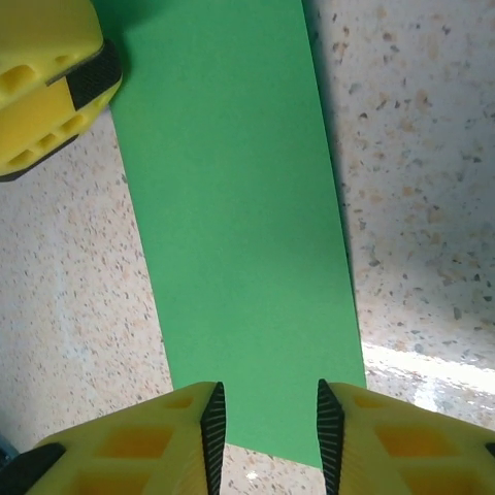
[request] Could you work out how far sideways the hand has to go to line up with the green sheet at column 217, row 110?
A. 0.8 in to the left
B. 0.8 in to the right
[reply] A
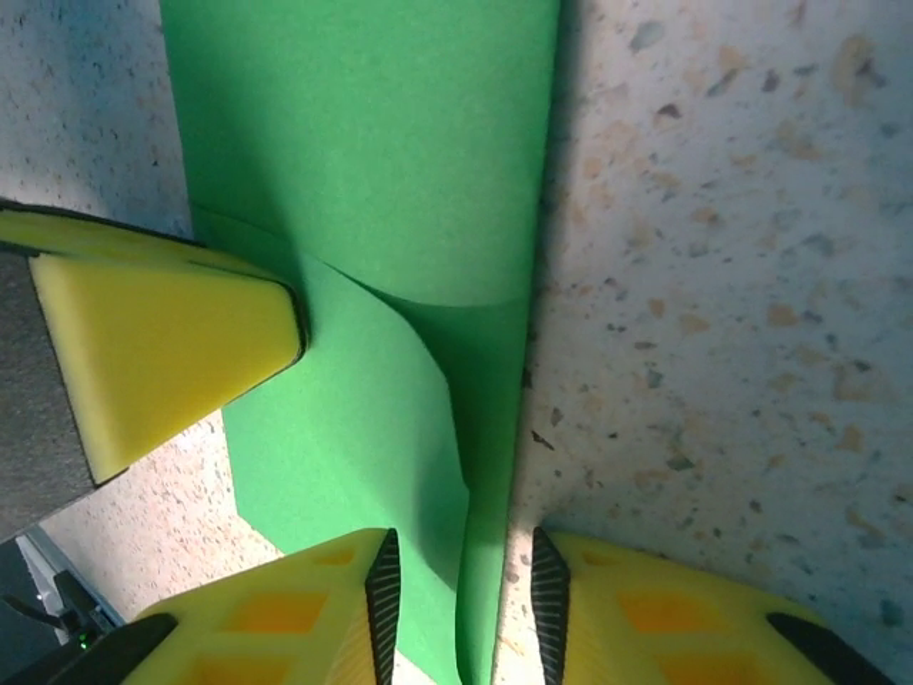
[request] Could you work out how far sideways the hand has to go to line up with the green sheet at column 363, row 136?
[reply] 0.6 in to the left
